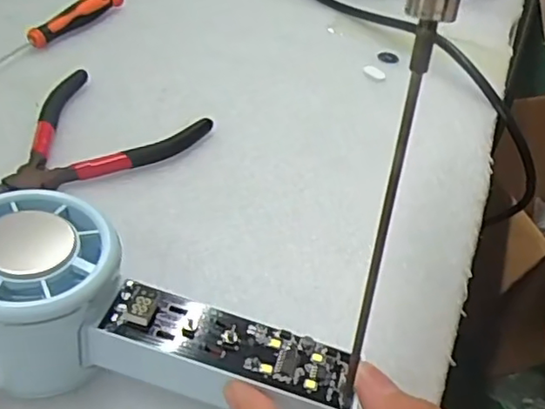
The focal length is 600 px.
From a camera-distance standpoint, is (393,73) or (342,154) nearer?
(342,154)

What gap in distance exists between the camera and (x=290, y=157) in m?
0.348

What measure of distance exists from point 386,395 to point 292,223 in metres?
0.125

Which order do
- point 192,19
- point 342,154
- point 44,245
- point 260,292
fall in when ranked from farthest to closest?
point 192,19
point 342,154
point 260,292
point 44,245

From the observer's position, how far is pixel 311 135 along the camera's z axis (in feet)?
1.203

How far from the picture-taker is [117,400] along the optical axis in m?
0.231

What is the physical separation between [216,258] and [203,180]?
0.193 feet

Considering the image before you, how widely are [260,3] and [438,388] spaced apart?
1.152ft

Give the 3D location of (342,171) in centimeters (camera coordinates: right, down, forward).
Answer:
(4.0, -1.8, 34.2)

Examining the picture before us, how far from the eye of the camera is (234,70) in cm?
41.6

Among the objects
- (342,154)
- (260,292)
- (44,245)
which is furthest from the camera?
(342,154)

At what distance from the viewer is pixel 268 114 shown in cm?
38.2

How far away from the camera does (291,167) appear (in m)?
0.342

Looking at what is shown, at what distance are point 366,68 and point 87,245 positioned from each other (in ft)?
0.869

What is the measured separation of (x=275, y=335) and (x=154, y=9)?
0.336 m

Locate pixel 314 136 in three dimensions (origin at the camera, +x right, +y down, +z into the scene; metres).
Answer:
(0.026, -0.041, 0.366)

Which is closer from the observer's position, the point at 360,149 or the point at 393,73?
the point at 360,149

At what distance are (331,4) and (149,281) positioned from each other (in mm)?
313

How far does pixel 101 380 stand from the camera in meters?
0.234

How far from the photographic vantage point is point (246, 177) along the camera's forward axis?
1.089ft

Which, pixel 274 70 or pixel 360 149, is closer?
pixel 360 149

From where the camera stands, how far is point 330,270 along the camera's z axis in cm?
28.5

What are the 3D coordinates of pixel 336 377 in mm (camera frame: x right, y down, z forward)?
(23, 62, 212)
